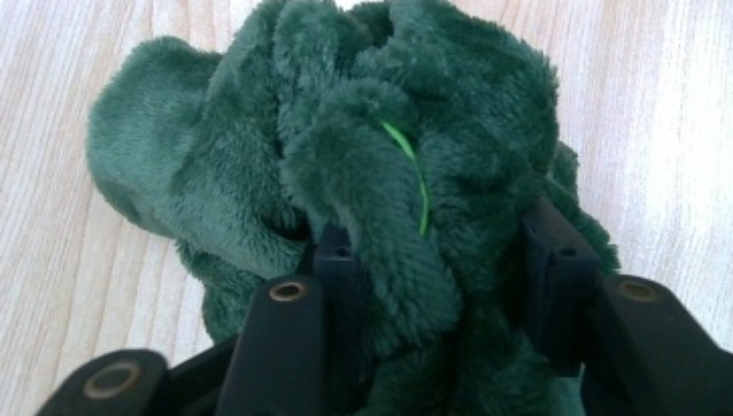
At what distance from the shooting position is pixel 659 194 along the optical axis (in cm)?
15.6

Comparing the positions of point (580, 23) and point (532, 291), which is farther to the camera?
point (580, 23)

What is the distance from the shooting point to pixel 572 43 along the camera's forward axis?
0.161 m

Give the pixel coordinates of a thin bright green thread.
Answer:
[425, 200]

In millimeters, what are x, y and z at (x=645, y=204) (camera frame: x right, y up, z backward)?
(103, 1, -156)

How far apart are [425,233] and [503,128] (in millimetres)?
25

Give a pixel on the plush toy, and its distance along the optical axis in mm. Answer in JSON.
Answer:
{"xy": [366, 184], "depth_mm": 77}

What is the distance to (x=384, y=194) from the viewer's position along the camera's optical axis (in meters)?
0.076

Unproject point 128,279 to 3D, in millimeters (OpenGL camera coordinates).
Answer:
(-85, -26, -161)

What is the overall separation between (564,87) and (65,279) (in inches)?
7.69

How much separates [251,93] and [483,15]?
112mm

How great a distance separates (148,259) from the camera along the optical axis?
0.529 feet

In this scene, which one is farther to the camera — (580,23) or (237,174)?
(580,23)

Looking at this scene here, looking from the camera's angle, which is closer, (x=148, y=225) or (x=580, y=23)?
(x=148, y=225)

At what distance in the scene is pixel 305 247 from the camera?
3.56 inches

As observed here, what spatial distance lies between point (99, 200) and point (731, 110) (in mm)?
238

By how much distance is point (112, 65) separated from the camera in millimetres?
166

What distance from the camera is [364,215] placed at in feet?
0.251

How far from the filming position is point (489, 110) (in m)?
0.080
